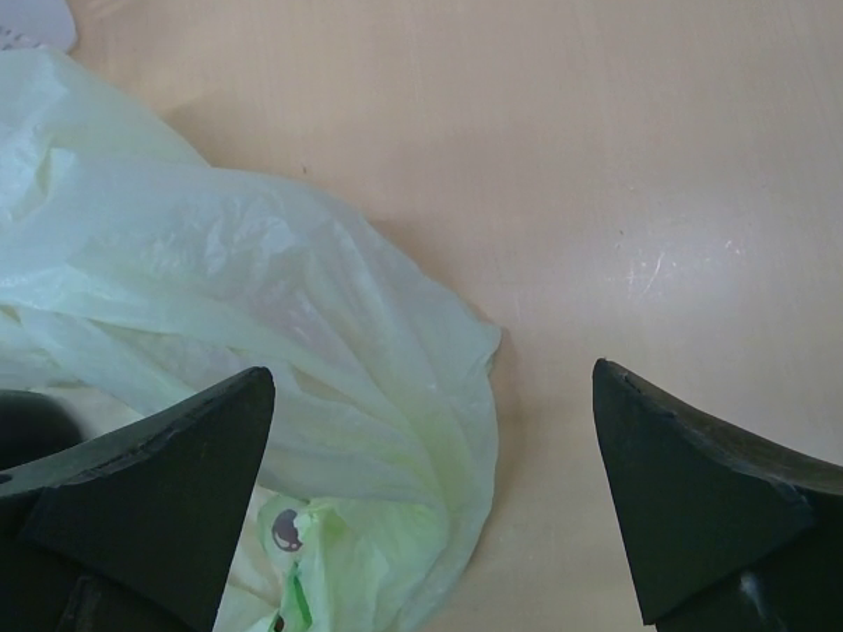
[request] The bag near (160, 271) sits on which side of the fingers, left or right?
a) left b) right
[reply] a)
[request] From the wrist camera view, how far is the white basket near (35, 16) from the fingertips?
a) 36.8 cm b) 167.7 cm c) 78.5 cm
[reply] a)
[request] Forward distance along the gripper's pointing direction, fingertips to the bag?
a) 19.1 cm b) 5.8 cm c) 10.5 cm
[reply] b)
